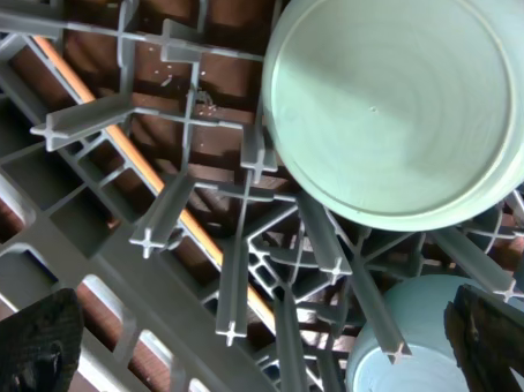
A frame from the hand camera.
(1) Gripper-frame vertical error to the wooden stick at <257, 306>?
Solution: 3.9 inches down
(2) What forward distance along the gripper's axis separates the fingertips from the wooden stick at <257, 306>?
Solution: roughly 4.4 inches
